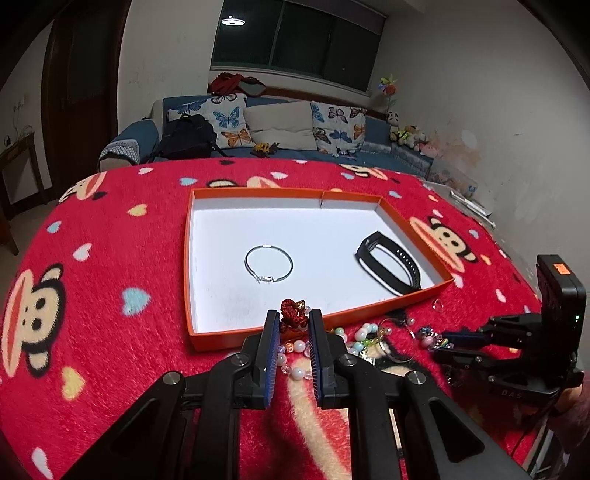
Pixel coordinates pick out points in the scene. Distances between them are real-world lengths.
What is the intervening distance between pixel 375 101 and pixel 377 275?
3078 millimetres

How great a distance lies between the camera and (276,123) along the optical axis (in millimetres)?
1546

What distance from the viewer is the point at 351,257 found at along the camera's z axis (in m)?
0.268

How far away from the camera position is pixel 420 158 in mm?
1788

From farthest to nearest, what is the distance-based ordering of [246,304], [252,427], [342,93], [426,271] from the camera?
[342,93], [426,271], [246,304], [252,427]

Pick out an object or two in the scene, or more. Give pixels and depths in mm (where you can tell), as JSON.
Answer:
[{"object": "red knotted charm", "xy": [293, 314], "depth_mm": 118}, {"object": "black watch band", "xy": [390, 264]}, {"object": "orange box", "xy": [225, 339], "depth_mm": 144}, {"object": "thin wire bangle", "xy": [269, 264]}]

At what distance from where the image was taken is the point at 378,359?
176mm

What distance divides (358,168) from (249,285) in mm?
462

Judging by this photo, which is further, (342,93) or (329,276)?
(342,93)

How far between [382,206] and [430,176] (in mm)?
1867

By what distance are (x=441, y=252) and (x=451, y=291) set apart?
9.8 cm

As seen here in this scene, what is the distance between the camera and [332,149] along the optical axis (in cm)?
173.6

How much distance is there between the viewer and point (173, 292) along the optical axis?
0.185m

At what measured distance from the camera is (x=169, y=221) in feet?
0.828

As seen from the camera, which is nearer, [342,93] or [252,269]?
[252,269]

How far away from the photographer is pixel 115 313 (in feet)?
0.495

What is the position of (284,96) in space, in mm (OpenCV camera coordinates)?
(-103, -1539, 1773)

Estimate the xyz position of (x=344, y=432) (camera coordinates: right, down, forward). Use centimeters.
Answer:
(3.5, 12.7, 12.5)
